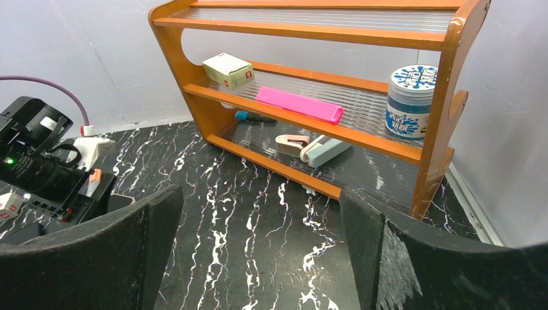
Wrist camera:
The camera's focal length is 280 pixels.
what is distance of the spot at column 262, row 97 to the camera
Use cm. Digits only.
46.5

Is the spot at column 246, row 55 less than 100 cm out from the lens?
yes

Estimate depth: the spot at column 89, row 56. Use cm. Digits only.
70.5

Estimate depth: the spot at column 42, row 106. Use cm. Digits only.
41.4

